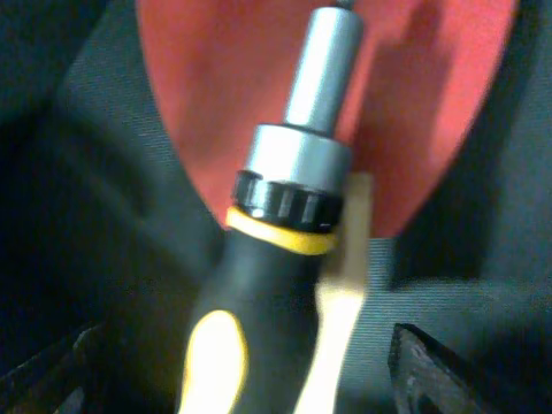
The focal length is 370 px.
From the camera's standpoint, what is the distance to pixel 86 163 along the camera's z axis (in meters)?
0.128

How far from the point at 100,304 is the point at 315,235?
101 mm

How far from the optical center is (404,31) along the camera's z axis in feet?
0.311

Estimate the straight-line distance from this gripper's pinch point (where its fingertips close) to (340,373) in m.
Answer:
0.044

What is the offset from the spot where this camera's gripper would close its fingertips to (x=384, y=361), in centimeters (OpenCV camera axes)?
(4.1, 1.4, 2.4)

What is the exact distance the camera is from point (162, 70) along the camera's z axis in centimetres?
11.0

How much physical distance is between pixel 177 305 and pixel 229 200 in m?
0.046

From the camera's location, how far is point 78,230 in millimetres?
133

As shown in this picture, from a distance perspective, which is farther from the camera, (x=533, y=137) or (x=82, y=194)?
(x=82, y=194)

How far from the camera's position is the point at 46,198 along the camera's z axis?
133mm

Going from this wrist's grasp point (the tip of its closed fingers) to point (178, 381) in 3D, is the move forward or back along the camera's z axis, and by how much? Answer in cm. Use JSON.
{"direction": "forward", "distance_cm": 4.0}

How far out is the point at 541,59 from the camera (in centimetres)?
9.7

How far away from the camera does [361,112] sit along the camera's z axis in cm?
10.0

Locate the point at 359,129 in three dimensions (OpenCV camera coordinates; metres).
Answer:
(0.022, -0.021, 0.101)

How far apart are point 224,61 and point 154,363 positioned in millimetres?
109

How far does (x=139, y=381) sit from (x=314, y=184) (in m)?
0.113

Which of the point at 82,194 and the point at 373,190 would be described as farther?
the point at 82,194

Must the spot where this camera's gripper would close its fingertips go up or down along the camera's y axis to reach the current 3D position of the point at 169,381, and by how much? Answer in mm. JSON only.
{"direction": "down", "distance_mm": 30}

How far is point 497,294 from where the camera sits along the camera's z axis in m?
0.109

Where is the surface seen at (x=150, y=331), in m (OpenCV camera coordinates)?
(-0.046, 0.046, 0.134)

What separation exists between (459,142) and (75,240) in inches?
5.11

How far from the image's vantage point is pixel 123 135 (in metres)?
0.123

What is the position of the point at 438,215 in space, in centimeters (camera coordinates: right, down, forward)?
(4.6, 0.2, 10.8)

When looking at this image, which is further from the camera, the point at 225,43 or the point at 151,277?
the point at 151,277

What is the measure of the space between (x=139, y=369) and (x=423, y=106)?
0.428ft
